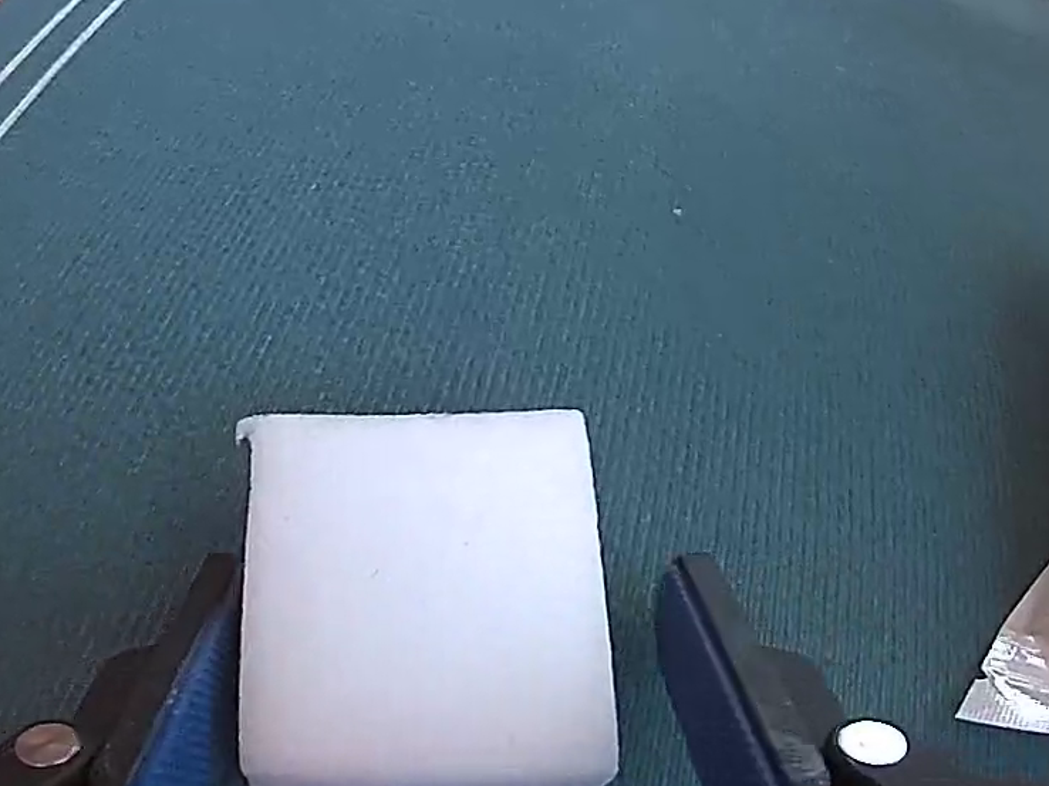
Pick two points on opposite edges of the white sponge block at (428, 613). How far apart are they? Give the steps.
Actual size ≈ 4.4 cm
Opposite edges: (242, 616), (606, 611)
Apparent size = sqrt((606 - 242)^2 + (616 - 611)^2) = 364 px
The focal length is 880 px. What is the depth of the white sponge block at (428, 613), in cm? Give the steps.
Distance = focal length * actual size / apparent size = 880 * 4.4 / 364 = 10.6 cm
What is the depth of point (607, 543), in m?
0.14
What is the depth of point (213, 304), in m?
0.16
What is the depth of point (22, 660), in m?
0.12
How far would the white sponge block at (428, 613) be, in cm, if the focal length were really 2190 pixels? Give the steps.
Distance = focal length * actual size / apparent size = 2190 * 4.4 / 364 = 26.5 cm
